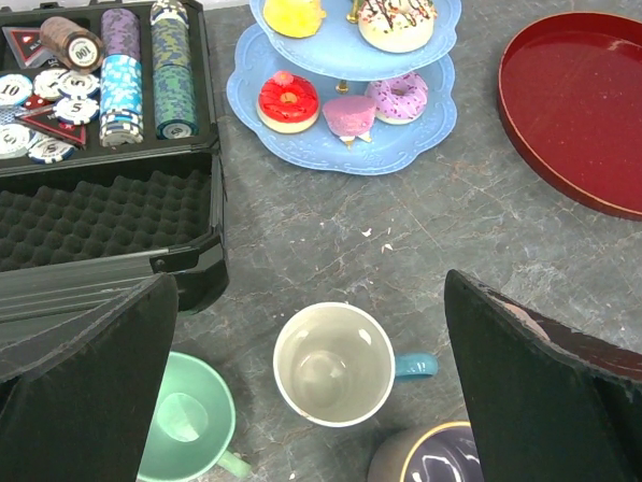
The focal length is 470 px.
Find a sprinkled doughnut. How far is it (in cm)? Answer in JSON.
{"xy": [397, 94], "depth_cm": 50.9}
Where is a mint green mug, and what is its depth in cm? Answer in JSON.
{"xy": [191, 427], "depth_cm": 35.9}
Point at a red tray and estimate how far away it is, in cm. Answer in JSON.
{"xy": [619, 104], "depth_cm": 56.1}
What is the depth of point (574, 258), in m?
0.470
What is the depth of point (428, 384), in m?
0.407
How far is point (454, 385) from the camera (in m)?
0.408
